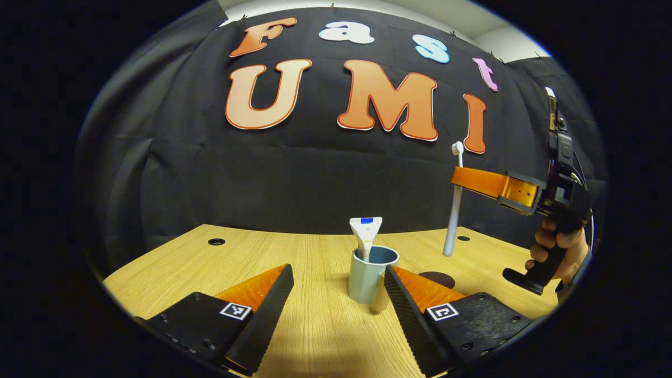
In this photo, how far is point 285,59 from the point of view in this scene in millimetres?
473

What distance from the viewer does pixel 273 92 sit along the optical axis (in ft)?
1.67

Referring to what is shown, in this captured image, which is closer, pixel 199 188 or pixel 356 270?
pixel 356 270

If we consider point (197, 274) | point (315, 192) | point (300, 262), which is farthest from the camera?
point (315, 192)

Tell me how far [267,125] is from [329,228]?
0.46 metres

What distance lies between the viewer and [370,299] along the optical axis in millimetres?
263

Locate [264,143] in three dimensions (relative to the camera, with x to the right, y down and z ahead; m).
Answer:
(-0.235, -0.172, 0.542)

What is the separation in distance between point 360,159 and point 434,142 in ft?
1.02

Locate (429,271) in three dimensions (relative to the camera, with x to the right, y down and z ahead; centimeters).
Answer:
(23.7, 23.9, 36.5)

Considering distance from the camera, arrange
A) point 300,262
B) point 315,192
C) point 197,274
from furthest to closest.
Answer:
1. point 315,192
2. point 300,262
3. point 197,274

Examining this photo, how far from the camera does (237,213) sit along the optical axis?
0.58 meters

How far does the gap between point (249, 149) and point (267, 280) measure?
54.4 centimetres

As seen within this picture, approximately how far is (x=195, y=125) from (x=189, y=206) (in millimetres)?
367

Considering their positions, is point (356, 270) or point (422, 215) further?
point (422, 215)

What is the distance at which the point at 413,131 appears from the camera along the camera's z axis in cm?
57.4

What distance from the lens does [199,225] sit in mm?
563

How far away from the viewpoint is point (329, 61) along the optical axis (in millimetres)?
491

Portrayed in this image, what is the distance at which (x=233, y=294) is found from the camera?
0.269ft

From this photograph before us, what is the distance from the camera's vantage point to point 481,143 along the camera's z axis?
572 mm

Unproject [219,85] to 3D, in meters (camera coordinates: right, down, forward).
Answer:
(-0.457, -0.461, 0.480)

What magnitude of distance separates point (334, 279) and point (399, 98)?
673mm

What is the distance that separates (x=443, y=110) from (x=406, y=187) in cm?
40.8

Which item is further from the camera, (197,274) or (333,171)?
(333,171)
